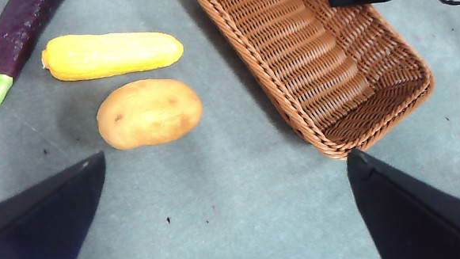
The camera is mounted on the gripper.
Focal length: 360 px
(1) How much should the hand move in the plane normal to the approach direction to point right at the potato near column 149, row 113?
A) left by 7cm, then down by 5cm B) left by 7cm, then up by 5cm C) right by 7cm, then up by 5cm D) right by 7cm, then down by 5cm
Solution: A
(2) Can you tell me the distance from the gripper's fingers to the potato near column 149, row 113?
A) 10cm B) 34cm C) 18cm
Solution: C
